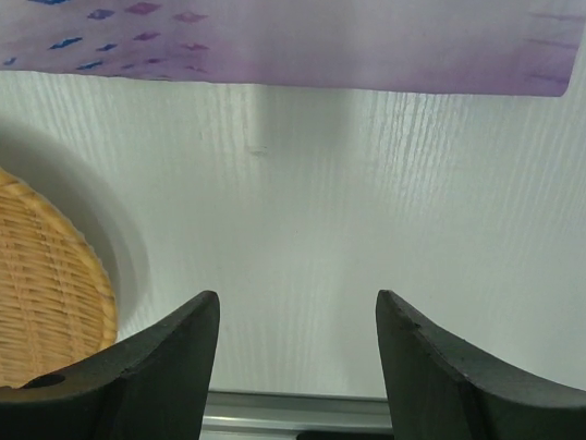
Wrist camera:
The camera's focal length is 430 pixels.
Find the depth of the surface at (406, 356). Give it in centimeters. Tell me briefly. In camera coordinates, the surface at (406, 356) has a depth of 10.5 cm.
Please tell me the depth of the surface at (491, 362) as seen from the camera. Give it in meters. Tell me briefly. Along the camera's viewing axis, the surface at (491, 362) is 0.084 m out.
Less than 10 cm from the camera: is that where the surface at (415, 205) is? No
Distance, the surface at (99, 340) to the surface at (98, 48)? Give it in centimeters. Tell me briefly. Going straight from the surface at (99, 340) to the surface at (98, 48) covers 15.9 cm.
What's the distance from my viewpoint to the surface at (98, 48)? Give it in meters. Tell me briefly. Relative to the camera, the surface at (98, 48) sits at a depth of 0.181 m.
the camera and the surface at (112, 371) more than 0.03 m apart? Yes
